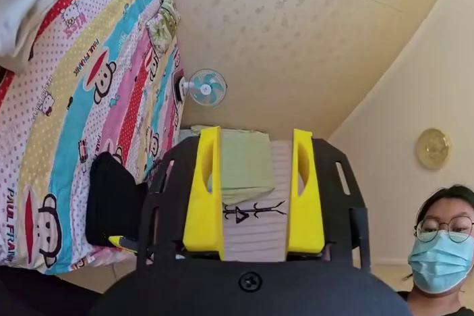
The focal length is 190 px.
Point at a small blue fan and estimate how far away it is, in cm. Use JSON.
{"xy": [206, 88], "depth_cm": 188.9}
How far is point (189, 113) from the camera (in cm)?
271.9
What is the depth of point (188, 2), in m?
1.36
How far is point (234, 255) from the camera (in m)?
2.61
